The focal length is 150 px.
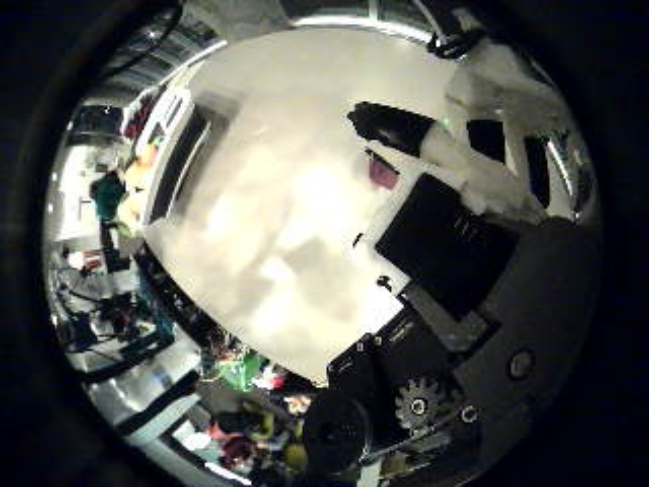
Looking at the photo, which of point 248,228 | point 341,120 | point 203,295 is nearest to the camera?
point 341,120

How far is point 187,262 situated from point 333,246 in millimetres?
416

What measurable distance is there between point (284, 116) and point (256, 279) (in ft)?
1.10

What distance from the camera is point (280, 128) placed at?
0.823 feet

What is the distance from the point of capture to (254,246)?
0.29 metres

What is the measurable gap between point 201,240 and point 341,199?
1.139ft

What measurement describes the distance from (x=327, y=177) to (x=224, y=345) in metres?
0.99

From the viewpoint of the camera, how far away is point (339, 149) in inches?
9.23

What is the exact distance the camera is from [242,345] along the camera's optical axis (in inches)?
29.39

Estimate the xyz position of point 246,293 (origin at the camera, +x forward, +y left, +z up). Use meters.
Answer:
(0.302, 0.166, -0.116)

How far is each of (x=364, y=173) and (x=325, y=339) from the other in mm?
319

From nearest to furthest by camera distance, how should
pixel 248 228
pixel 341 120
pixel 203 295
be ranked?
pixel 341 120
pixel 248 228
pixel 203 295

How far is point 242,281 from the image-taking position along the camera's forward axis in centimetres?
30.2

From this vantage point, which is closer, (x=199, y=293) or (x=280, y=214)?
(x=280, y=214)

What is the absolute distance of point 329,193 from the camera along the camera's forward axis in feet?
0.81

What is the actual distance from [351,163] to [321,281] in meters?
0.21

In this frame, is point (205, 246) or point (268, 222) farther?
point (205, 246)

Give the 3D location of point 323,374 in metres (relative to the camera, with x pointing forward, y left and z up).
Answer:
(0.286, -0.003, -0.317)

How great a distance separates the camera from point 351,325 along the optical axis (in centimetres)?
26.1

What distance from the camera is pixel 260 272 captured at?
0.29m

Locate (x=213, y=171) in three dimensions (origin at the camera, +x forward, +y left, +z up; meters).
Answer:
(0.293, 0.256, 0.162)

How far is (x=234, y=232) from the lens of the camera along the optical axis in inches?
11.56

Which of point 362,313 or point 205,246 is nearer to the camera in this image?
point 362,313
